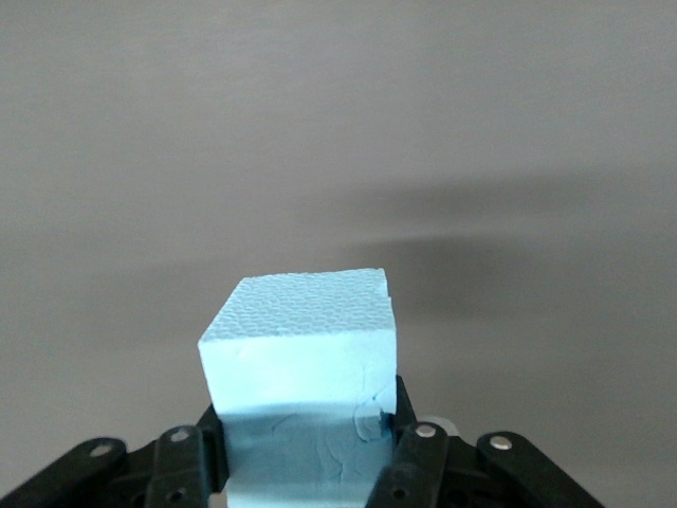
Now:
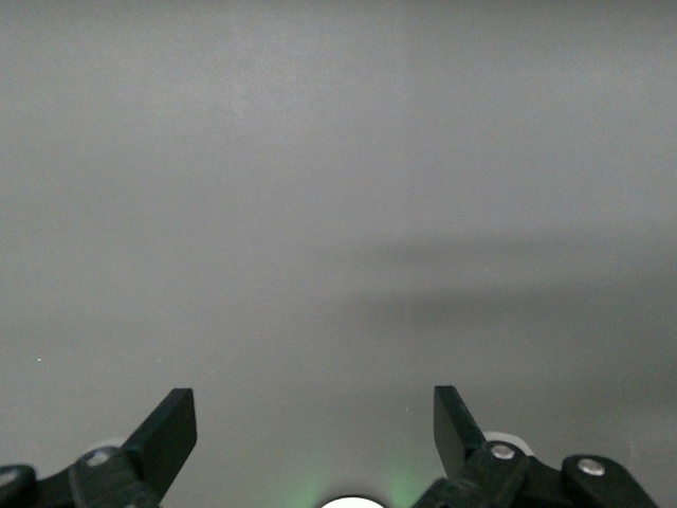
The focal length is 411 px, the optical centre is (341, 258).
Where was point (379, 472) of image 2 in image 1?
out of view
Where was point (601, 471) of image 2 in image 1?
on the gripper
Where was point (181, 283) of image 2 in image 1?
[82, 345]
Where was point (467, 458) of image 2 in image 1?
on the gripper
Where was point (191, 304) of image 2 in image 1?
[102, 374]
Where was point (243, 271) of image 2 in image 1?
[170, 328]
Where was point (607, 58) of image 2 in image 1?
out of view
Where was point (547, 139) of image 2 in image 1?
[656, 104]
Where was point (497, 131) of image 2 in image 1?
[568, 95]
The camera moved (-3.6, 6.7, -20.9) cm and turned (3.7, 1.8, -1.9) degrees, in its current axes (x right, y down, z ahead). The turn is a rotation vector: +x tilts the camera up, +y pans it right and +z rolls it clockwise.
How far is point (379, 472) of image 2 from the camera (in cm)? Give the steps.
Same point in image 1: out of view, so can't triangulate
Depth by eye ≈ 66.9 cm
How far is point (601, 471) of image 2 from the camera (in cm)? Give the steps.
Same point in image 1: it moves with the camera, so can't triangulate
Depth by eye ≈ 9.4 cm
